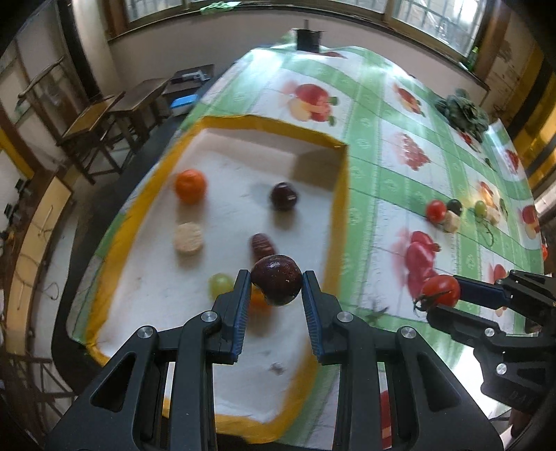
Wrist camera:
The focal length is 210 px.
How far from the camera would you say the yellow-rimmed tray near (342, 193) is in mm? Answer: 201 millimetres
What is the true 3D distance from the green grape near (220, 283) to the yellow-rimmed tray near (342, 193) in mm? Answer: 141 millimetres
What's the camera depth reading for the dark plum near (276, 284) in mm? Answer: 112 millimetres
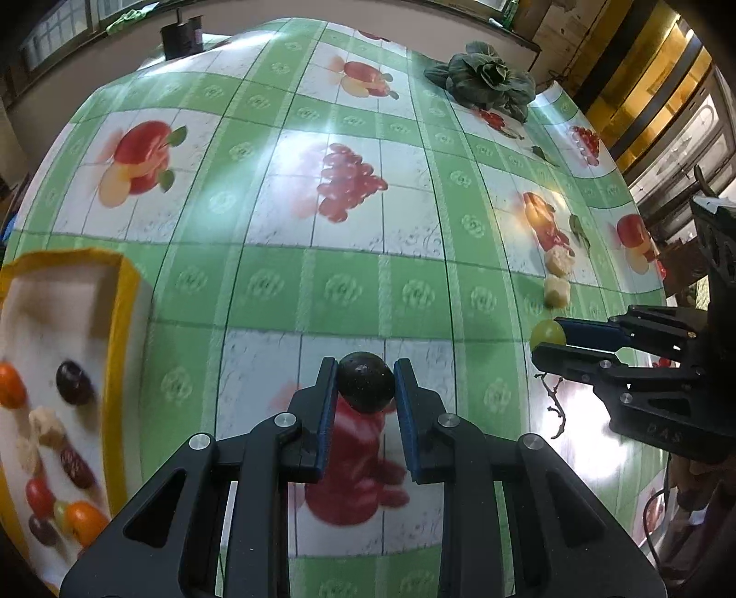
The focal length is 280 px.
How far from the camera would you say the point at (423, 366) is in mm? Answer: 169 millimetres
What is the true 3D distance from the dark grape near (366, 382) to the bare grape stem near (558, 406) in mm? Answer: 171 millimetres
What's the camera depth reading for the bare grape stem near (558, 406) in mm? Answer: 174 millimetres
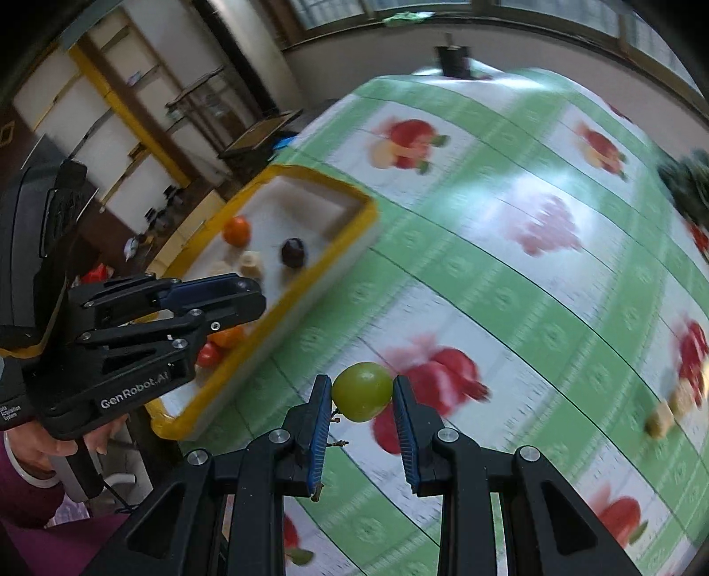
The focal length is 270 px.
How far from the camera would you say the green grape near (362, 390) is in mm? Answer: 112 millimetres
What is the true 3D distance from the point at (523, 247) to the point at (230, 230) in mm? Answer: 307 millimetres
What's the camera depth reading for the counter near (510, 275) in mm? Answer: 198 millimetres
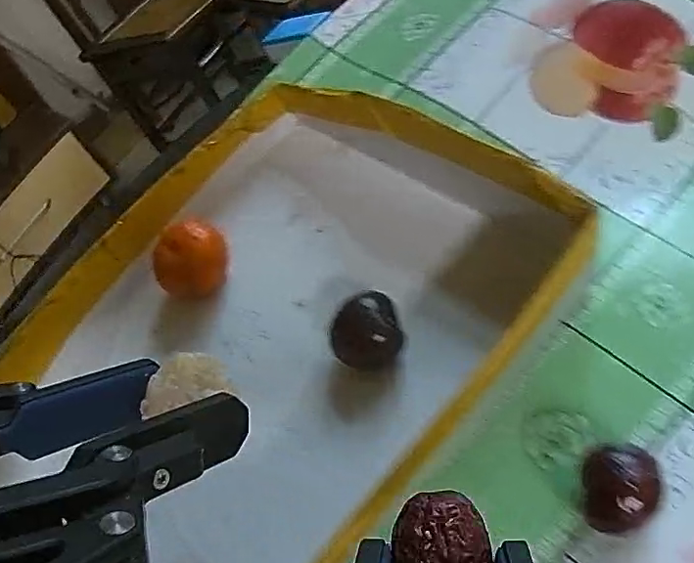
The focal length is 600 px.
How far from the camera would you say the point at (23, 399) is in mm? Answer: 151 millimetres
What is the true 3D distance from the point at (406, 298) to the slice near (184, 379) in mm? Answer: 104 millimetres
What's the camera depth reading for the point at (406, 298) in mm? Answer: 245 millimetres
